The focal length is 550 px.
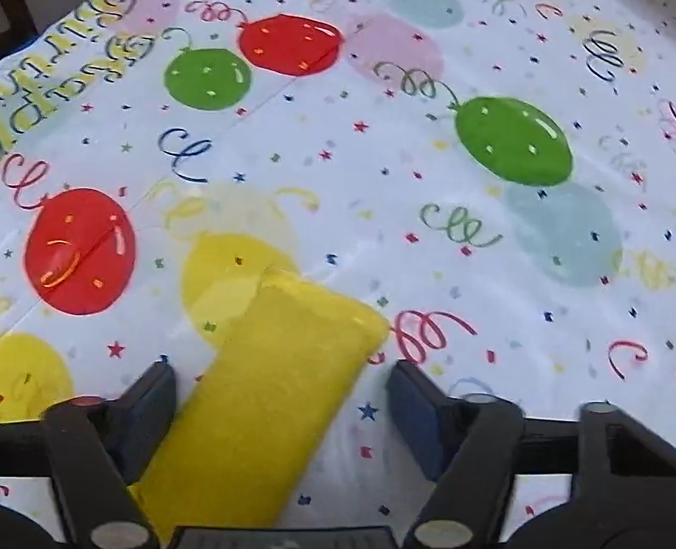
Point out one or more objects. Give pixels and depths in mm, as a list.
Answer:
- yellow sponge [280,376]: 151 mm
- balloon-print tablecloth [510,9]: 244 mm

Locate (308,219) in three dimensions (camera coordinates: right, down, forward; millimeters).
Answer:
(-10, -19, 190)

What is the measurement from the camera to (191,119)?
20.5cm

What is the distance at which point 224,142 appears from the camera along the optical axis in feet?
0.661

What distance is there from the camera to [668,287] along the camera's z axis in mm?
186

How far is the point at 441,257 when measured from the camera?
7.35 inches

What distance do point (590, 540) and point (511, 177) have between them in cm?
16.3

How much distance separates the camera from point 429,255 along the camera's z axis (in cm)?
18.7

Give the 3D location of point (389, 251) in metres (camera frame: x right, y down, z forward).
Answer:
(0.017, -0.008, 0.187)

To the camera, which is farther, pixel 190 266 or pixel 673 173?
pixel 673 173

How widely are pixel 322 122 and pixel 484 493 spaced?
164 mm

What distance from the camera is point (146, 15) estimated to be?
0.768 feet

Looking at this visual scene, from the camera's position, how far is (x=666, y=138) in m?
0.216

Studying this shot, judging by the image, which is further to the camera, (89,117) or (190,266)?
(89,117)

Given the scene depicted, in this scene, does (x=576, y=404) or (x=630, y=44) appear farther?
(x=630, y=44)

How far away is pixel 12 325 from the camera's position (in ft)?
0.553

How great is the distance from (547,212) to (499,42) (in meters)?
0.091

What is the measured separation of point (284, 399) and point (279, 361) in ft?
0.035
